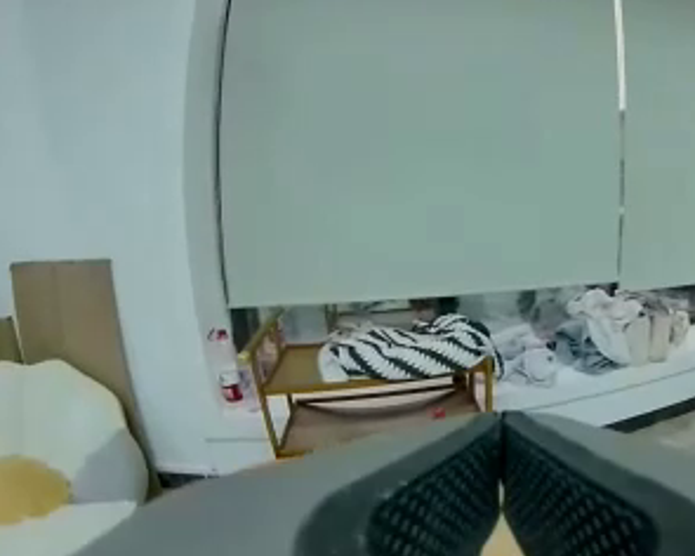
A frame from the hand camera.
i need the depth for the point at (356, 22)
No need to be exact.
1.2 meters
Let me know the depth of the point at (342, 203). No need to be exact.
1.4 meters
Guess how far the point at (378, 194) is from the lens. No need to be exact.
1.4 meters
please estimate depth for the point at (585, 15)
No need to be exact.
1.1 meters
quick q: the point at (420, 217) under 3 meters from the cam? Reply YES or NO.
YES
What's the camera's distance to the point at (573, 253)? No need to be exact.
1.3 meters
